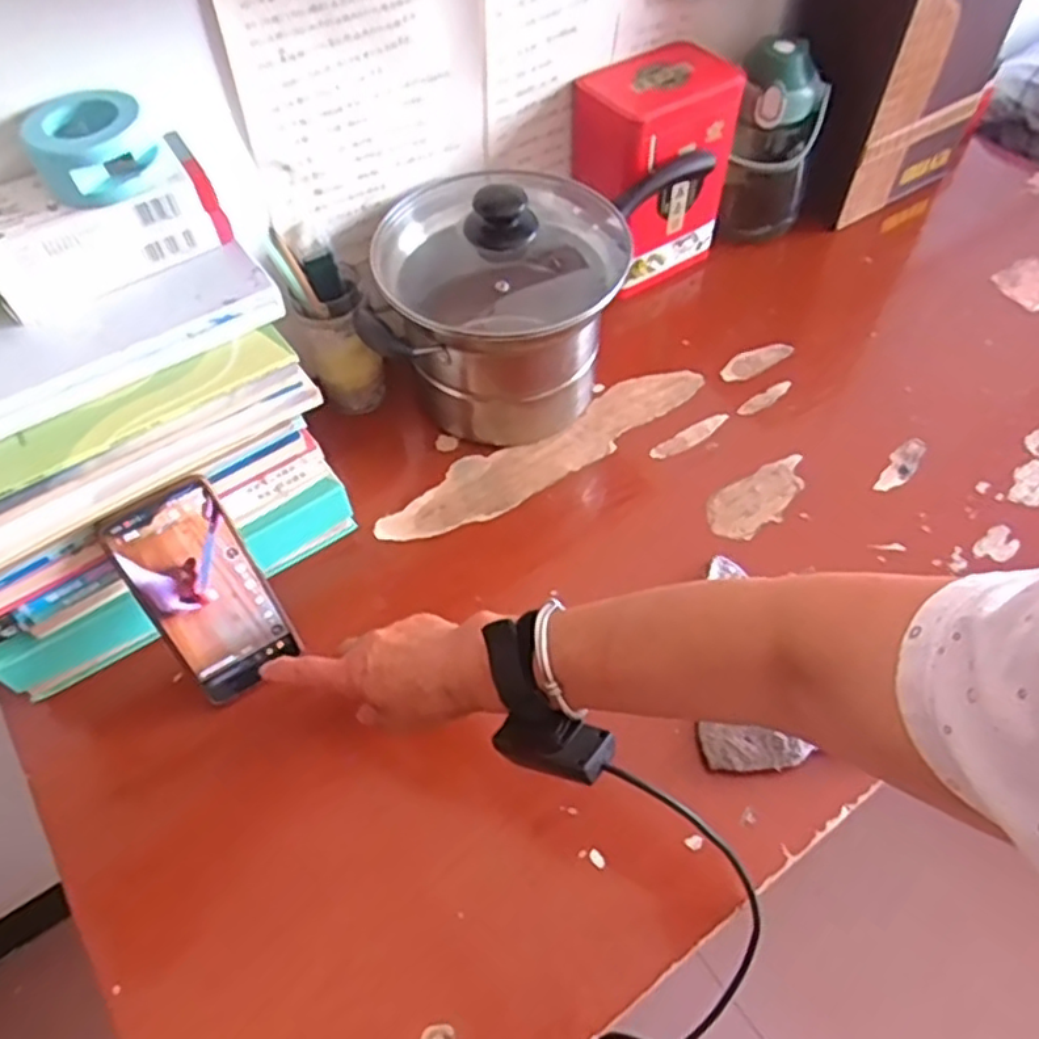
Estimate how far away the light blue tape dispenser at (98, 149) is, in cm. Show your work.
Edge pixels: (22, 143), (159, 143)
Physical size across the view ≈ 8.6 cm
Size in the image = 159 − 22 = 137 px
Focal length ≈ 790 px
Distance = focal length × physical size ÷ size in the image = 790 × 8.6 ÷ 137 = 49.6 cm
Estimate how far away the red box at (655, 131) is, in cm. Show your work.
Edge pixels: (658, 47), (658, 282)
Physical size across the view ≈ 23.8 cm
Size in the image = 282 − 47 = 235 px
Distance = focal length × physical size ÷ size in the image = 790 × 23.8 ÷ 235 = 80.0 cm
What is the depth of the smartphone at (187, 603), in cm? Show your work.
Edge pixels: (142, 498), (255, 685)
Physical size across the view ≈ 15.3 cm
Size in the image = √((255 − 142)² + (685 − 498)²) = 218 px
Distance = focal length × physical size ÷ size in the image = 790 × 15.3 ÷ 218 = 55.4 cm
